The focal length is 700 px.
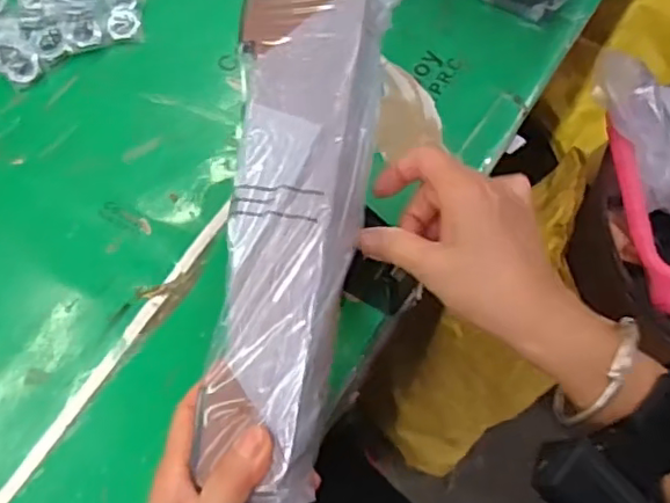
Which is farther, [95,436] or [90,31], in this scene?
[90,31]

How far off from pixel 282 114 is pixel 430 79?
0.206 m

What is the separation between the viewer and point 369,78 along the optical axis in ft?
1.408

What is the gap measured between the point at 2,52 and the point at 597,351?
54.2 cm

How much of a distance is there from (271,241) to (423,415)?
597 millimetres

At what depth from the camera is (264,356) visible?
0.389 metres

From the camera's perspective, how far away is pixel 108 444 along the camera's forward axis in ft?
1.558

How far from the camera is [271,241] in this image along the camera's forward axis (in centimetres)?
39.9

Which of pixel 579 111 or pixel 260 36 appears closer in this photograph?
pixel 260 36

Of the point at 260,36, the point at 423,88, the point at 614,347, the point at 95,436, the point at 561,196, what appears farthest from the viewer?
the point at 561,196

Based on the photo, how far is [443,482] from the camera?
1.033 m

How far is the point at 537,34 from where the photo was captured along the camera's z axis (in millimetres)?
592

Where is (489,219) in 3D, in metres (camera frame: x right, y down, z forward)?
(0.084, -0.017, 0.377)

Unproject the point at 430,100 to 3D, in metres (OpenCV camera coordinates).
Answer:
(0.079, -0.125, 0.571)

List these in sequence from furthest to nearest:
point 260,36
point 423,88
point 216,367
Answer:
point 423,88 > point 260,36 > point 216,367

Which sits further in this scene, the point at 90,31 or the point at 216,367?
the point at 90,31

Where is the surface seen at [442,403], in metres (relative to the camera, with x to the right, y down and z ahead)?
(0.138, 0.196, 0.903)

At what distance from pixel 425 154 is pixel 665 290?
0.315 meters

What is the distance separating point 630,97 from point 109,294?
1.661ft

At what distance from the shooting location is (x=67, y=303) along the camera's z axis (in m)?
0.517

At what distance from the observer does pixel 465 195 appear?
15.34 inches

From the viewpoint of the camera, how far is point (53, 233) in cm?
54.4

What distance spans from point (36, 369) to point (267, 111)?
0.824 ft
